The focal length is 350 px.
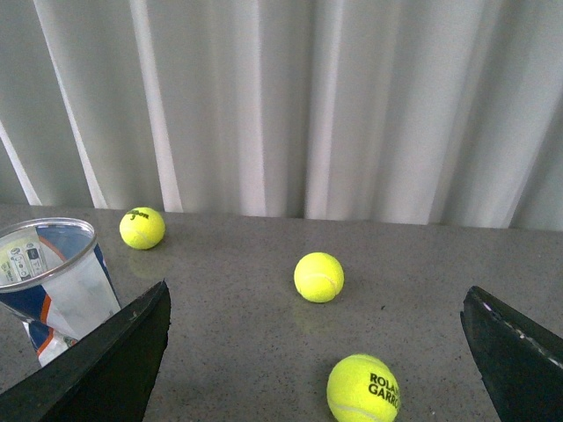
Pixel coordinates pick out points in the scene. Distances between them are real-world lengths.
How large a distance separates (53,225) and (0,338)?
257 mm

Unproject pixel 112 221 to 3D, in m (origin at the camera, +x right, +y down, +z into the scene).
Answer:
(-0.320, 0.013, 0.658)

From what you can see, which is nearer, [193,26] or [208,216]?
[193,26]

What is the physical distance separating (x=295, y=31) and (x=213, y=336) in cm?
45.3

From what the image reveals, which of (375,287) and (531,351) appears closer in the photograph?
(531,351)

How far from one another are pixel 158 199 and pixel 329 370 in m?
0.490

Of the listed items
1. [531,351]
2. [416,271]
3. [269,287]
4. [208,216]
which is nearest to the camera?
[531,351]

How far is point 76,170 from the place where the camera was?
67.7cm

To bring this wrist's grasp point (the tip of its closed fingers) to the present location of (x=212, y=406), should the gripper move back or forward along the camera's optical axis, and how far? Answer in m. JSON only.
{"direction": "forward", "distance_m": 0.251}

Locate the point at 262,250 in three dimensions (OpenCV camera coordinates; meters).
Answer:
(-0.033, 0.059, 0.592)

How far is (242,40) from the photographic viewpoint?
20.80 inches

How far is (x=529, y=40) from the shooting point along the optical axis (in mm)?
520

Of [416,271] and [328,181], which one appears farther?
[328,181]

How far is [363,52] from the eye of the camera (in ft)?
1.739

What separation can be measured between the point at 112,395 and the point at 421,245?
2.003ft

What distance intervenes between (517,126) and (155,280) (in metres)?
0.635

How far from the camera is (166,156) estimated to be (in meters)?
0.618

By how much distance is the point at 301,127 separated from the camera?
620 mm

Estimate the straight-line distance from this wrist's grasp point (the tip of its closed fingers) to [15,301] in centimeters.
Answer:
22.4

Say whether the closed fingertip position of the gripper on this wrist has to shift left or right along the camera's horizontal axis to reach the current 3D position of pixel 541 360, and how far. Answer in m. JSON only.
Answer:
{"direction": "right", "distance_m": 0.046}

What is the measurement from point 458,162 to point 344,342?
1.425 ft

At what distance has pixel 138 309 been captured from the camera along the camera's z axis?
85 millimetres

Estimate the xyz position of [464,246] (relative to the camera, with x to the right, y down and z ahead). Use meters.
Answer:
(0.324, 0.055, 0.616)

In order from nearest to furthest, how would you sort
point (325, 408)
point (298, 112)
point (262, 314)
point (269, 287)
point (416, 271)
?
point (325, 408), point (262, 314), point (269, 287), point (416, 271), point (298, 112)

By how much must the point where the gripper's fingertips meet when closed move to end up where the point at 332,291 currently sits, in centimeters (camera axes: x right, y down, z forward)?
(5.9, 7.8, 36.0)

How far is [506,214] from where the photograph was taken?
67.5cm

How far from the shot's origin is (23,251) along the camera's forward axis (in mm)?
260
